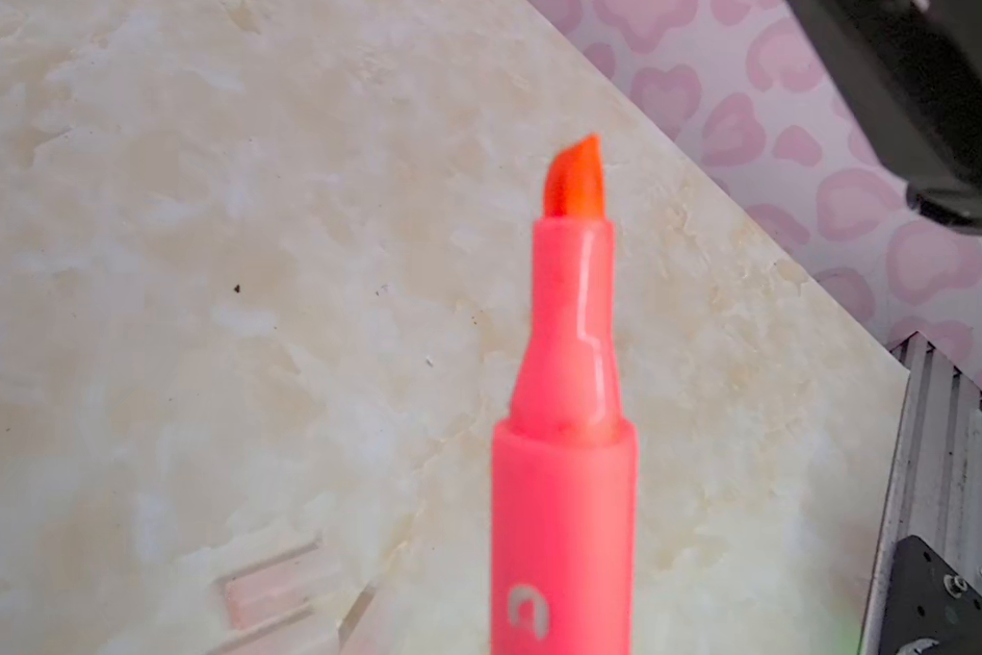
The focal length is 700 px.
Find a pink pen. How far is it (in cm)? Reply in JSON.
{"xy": [567, 467], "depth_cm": 6.6}
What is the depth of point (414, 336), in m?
0.333
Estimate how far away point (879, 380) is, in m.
0.521
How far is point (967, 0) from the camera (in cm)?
7.3
